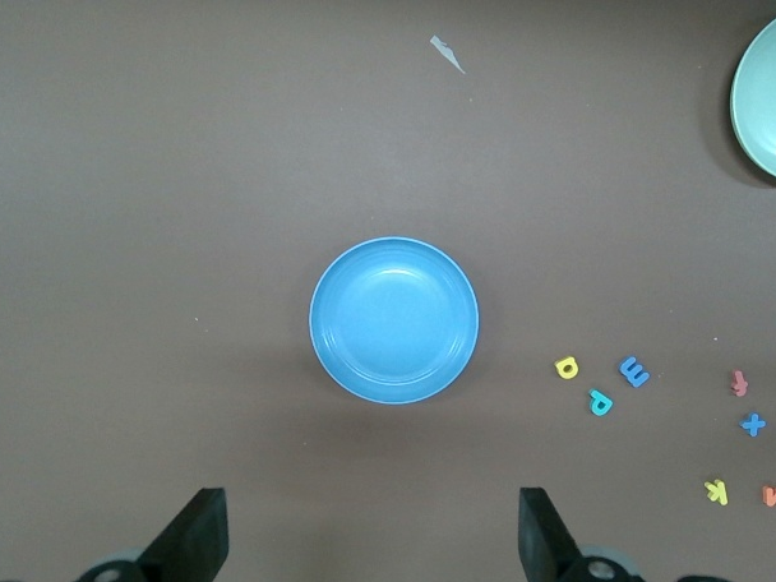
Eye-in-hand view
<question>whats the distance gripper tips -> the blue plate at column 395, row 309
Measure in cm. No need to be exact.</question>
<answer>44 cm</answer>
